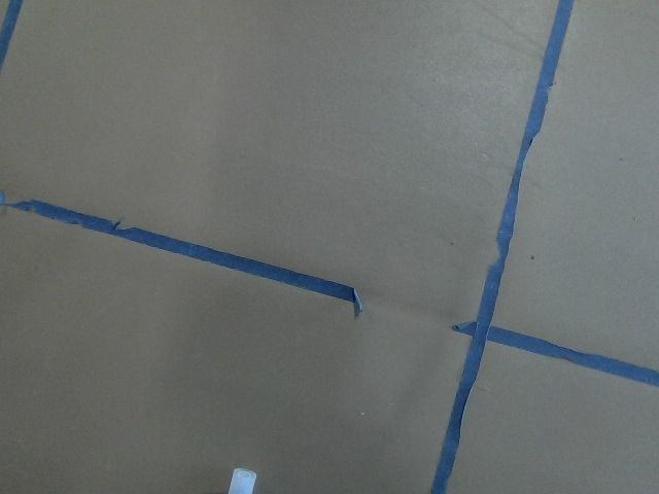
How far away from the viewer does point column 111, row 277 sit?
=> I'd estimate 13.5 inches.
What's the camera's distance to point column 529, row 188?
=> It's roughly 13.0 inches from the lens.
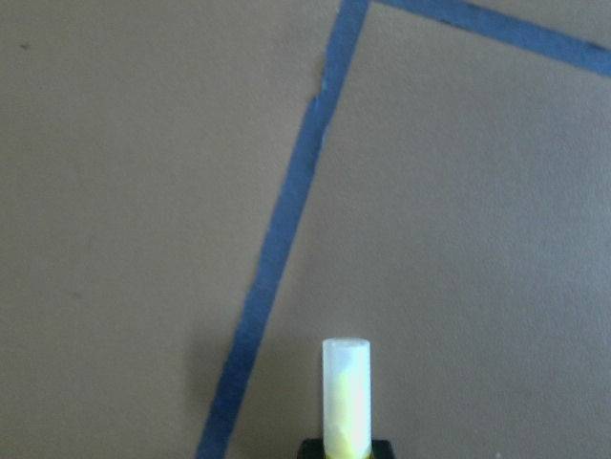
How far away from the viewer does point column 185, row 255 sit?
=> I'd estimate 6.2 inches.
What's the camera's distance to point column 264, row 277?
=> It's roughly 6.2 inches from the lens.
